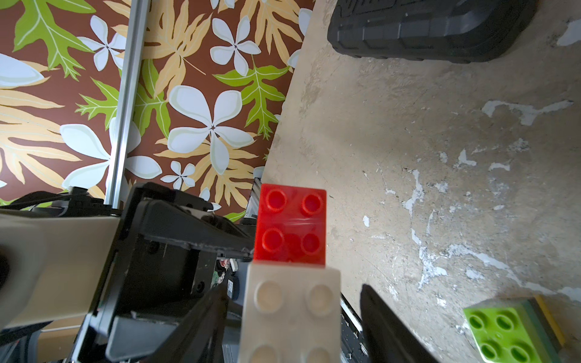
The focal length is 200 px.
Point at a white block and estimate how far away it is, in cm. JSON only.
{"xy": [291, 314], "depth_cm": 6.4}
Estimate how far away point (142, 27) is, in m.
0.479
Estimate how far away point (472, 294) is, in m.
0.213
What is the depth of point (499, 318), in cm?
14.3
